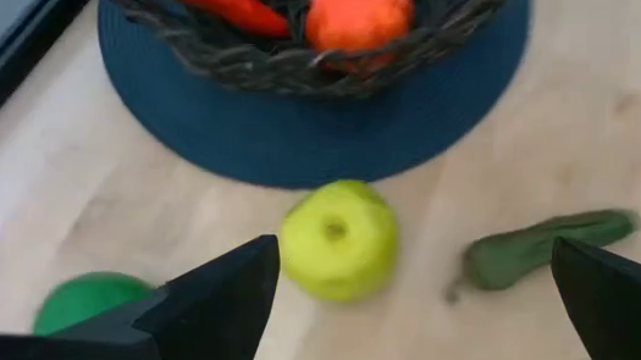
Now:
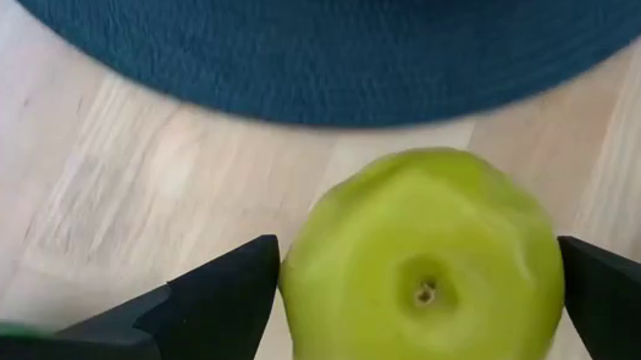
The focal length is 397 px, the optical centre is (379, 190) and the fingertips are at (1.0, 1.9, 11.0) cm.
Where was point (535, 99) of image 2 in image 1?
[397, 175]
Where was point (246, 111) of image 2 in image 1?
[253, 180]
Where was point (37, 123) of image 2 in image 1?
[142, 184]
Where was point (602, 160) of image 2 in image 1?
[432, 207]
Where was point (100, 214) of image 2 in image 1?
[169, 230]
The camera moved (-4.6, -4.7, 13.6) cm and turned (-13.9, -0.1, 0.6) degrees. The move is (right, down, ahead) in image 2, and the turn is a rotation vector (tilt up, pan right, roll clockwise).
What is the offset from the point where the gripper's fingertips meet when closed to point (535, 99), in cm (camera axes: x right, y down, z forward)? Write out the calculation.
In image 1: (397, 175)
Lens distortion: small
Without the rotation = (397, 175) rotated by (13.9, 0.1, -0.6) degrees = (398, 75)
Disparity in x = 398 - 535 = -137 px
Pixels from centre = 398 - 379 = 19 px
Depth = (focal length * move right - pixels from centre * move ahead) / disparity = (397 * (-4.6) - 19 * 13.6) / (-137) = (-1826.2 - 258.4) / (-137) = -2084.6 / (-137) = 15.2 cm
Right of the camera = (x - centre x) * depth / focal length = (535 - 379) * 15.2 / 397 = 6.0 cm
Down from the camera = (y - centre y) * depth / focal length = (99 - 190) * 15.2 / 397 = -3.5 cm
From the fingertips = (right, down, depth) - fingertips = (6.0, -3.5, 15.2) - (1.0, 1.9, 11.0) = (5.0, -5.4, 4.2) cm
Would the fingertips close on that exact spot? no
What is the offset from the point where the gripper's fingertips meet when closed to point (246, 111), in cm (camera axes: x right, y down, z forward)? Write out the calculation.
In image 1: (253, 180)
Lens distortion: small, but the parallax is too slight for a reliable depth
Depth ≈ 14.7 cm
Right of the camera = (x - centre x) * depth / focal length = (246 - 379) * 14.7 / 397 = -4.9 cm
Down from the camera = (y - centre y) * depth / focal length = (111 - 190) * 14.7 / 397 = -2.9 cm
From the fingertips = (right, down, depth) - fingertips = (-4.9, -2.9, 14.7) - (1.0, 1.9, 11.0) = (-5.9, -4.8, 3.7) cm
Would the fingertips close on that exact spot? no
